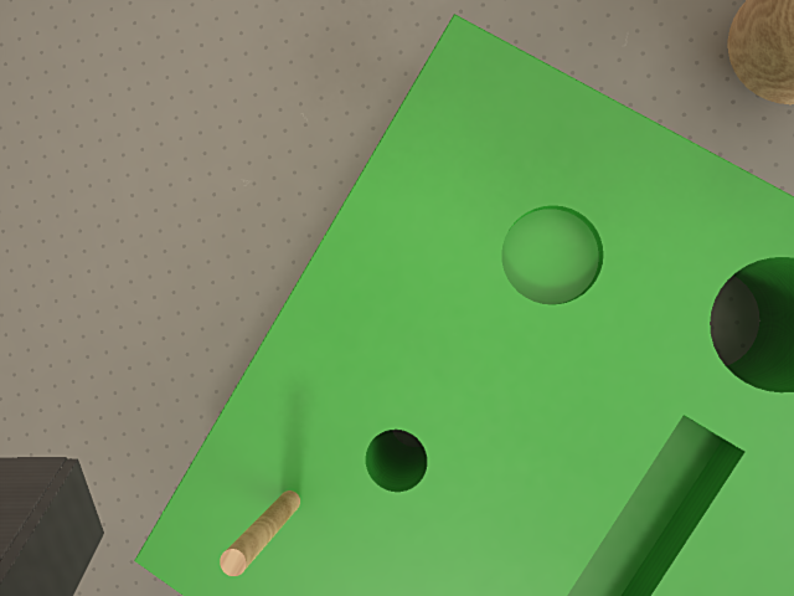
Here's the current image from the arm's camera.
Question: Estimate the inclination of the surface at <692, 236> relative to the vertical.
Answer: Approx. 90°

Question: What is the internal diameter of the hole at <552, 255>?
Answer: Approx. 1.1 inches

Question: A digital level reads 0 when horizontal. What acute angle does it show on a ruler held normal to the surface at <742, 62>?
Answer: Approx. 0°

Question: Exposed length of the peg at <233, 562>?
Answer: Approx. 1.6 inches

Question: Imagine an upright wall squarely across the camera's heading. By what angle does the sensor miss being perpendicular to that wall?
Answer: Approx. 8°

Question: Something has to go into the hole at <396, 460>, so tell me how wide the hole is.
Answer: Approx. 0.7 inches

